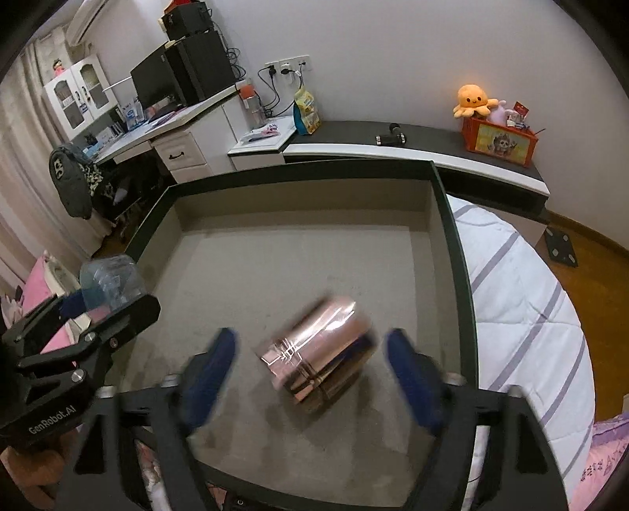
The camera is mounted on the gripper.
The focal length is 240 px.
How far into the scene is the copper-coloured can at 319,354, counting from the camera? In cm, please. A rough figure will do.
About 11 cm.
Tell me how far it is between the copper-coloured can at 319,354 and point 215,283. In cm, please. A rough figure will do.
About 14 cm.
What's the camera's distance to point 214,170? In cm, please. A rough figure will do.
About 101 cm.
